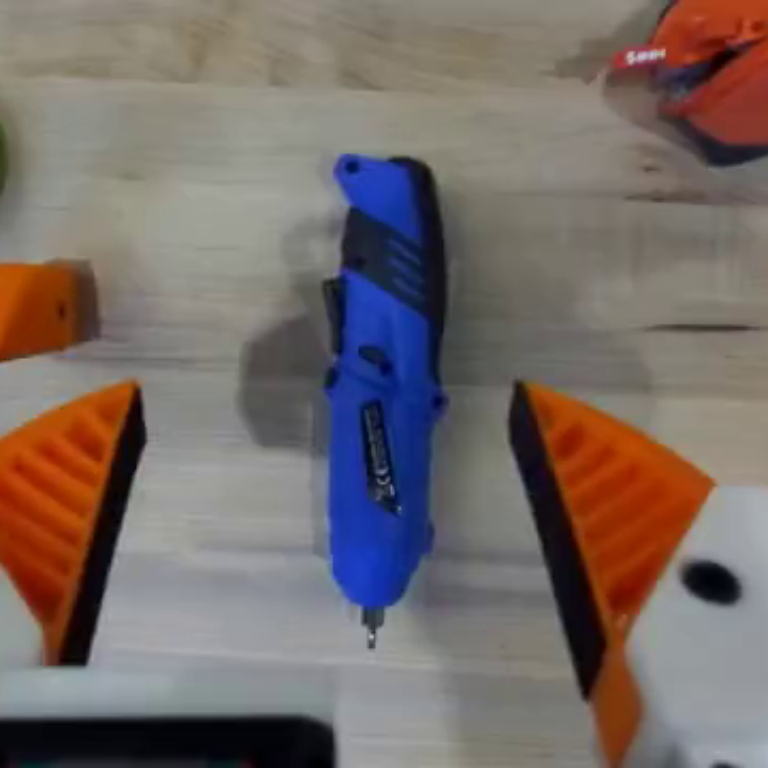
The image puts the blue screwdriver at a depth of 34 cm.
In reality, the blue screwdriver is 5 cm wide.
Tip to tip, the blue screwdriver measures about 20 cm.
